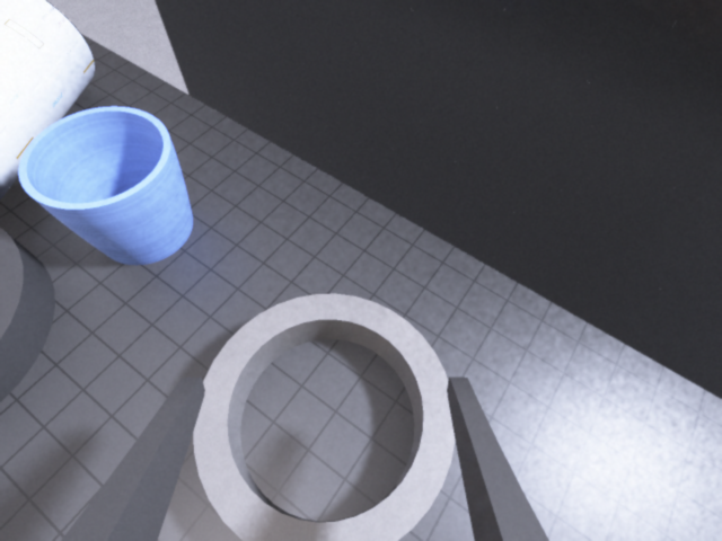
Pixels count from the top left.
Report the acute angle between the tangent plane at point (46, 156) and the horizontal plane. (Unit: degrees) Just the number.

86

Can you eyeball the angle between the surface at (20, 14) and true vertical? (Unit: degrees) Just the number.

56

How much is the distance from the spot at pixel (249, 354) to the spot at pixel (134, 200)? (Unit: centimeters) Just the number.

8.2

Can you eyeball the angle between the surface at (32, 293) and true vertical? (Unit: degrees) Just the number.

0

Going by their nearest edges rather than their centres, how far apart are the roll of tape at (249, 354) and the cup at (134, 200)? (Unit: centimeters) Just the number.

6.7

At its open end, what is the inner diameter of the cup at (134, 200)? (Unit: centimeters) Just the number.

5.6

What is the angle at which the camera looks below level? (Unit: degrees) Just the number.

60

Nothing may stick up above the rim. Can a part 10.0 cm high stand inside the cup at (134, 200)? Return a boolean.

false

